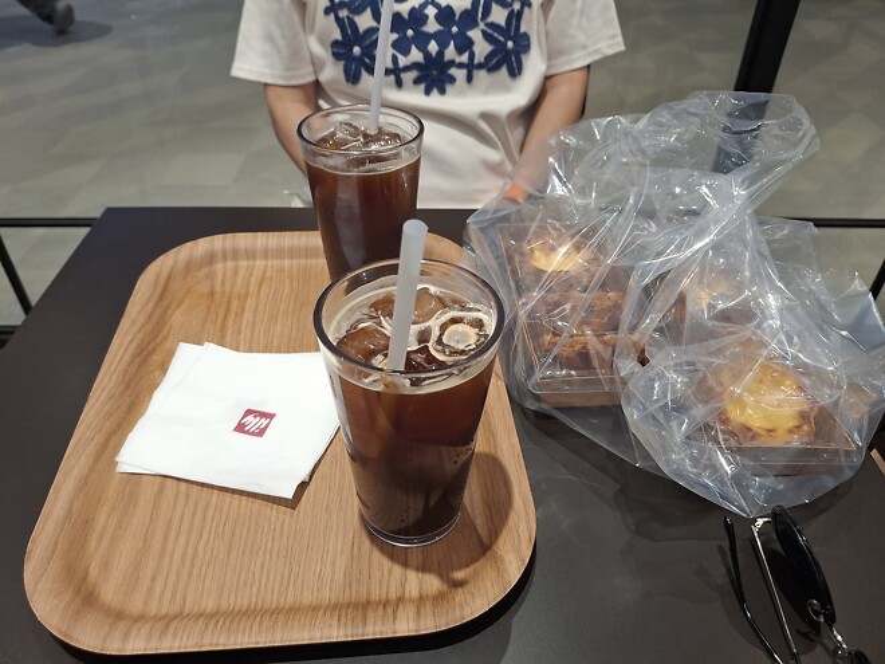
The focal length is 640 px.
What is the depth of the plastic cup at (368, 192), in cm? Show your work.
Endpoints: (336, 107), (335, 280)
Real span ≈ 13.7 cm
Span in the image = sqrt((336 - 335)^2 + (280 - 107)^2) = 173 px
Depth = focal length * real span / span in the image = 640 * 13.7 / 173 = 50.7 cm
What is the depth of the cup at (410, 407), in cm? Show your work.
Endpoints: (370, 264), (440, 538)
Real span ≈ 15.8 cm
Span in the image = sqrt((440 - 370)^2 + (538 - 264)^2) = 283 px
Depth = focal length * real span / span in the image = 640 * 15.8 / 283 = 35.7 cm
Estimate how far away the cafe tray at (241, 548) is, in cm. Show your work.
Endpoints: (32, 529), (537, 526)
Real span ≈ 37.6 cm
Span in the image = sqrt((537 - 32)^2 + (529 - 526)^2) = 505 px
Depth = focal length * real span / span in the image = 640 * 37.6 / 505 = 47.7 cm
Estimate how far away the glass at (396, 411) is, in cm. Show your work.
Endpoints: (370, 263), (440, 538)
Real span ≈ 15.8 cm
Span in the image = sqrt((440 - 370)^2 + (538 - 263)^2) = 284 px
Depth = focal length * real span / span in the image = 640 * 15.8 / 284 = 35.6 cm
